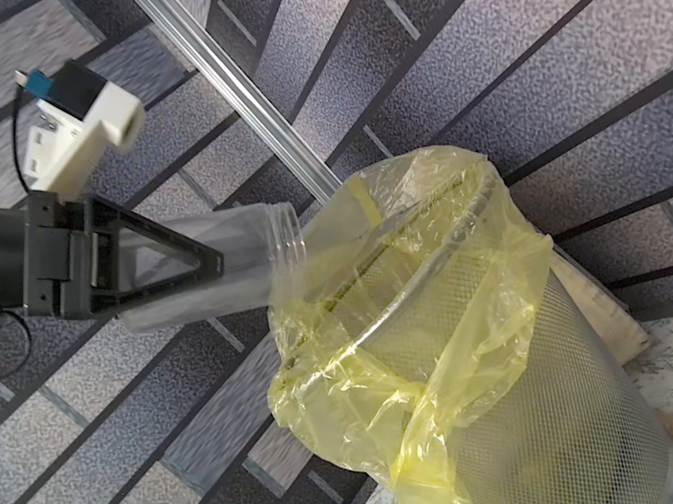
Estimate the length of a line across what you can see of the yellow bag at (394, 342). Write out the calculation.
Actual size ≈ 27.3 cm
Edge pixels: (359, 470), (450, 147)
Size in pixels = √((450 - 359)² + (470 - 147)²) = 336 px
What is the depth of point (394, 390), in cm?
30.0
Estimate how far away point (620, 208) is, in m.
0.551
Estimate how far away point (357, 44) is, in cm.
61.4
